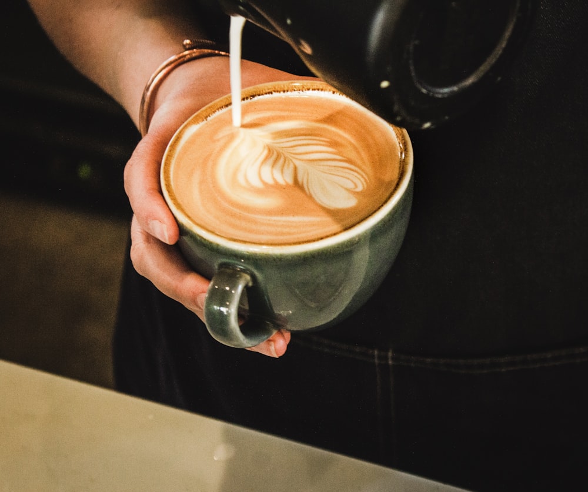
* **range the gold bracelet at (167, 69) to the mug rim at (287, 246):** 7.6 inches.
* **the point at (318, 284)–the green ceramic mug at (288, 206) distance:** 1.6 inches.
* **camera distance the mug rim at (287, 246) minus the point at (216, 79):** -5.0 inches.
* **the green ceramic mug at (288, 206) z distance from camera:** 13.5 inches.
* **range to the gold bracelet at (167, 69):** 18.3 inches.
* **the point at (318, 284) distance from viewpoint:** 12.5 inches.
